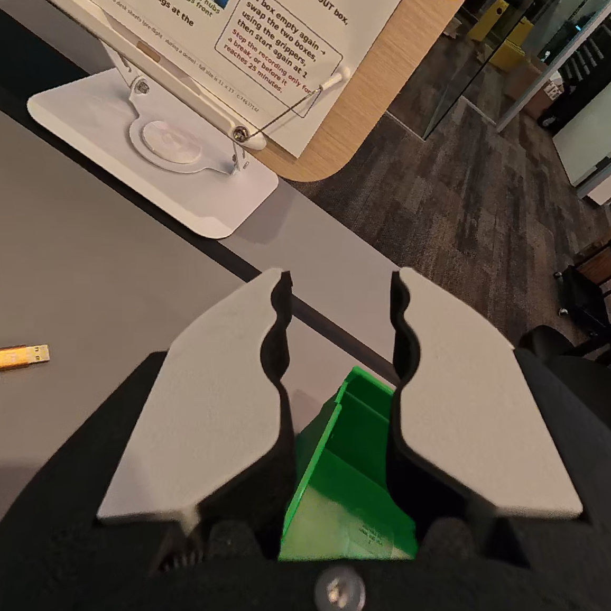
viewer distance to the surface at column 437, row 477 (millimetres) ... 67
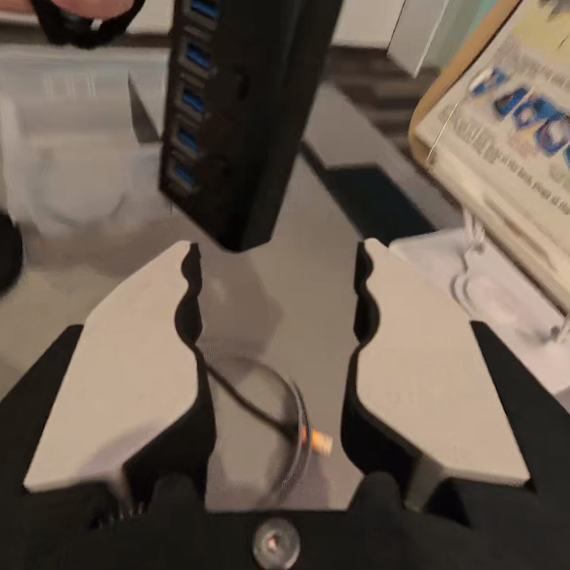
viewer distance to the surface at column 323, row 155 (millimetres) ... 612
